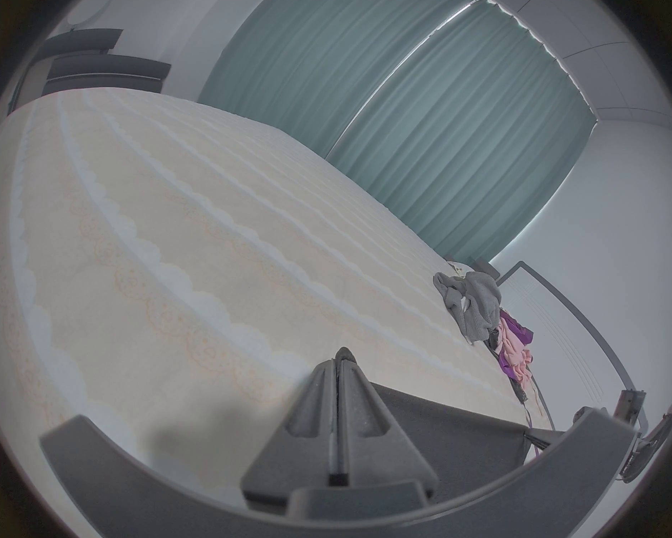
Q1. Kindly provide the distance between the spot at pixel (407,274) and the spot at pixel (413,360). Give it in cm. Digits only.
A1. 21.8

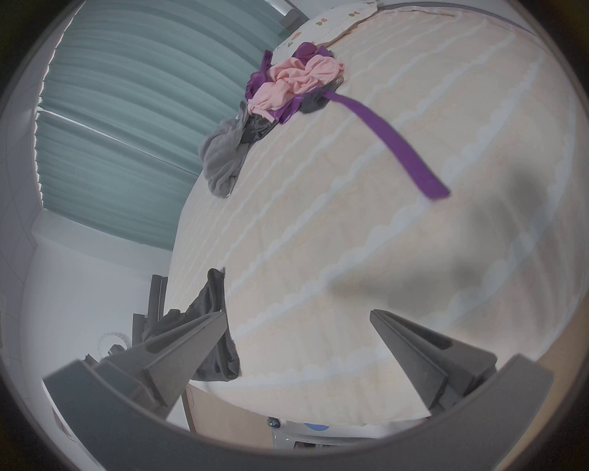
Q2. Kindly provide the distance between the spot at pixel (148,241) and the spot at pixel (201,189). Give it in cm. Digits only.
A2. 216.8

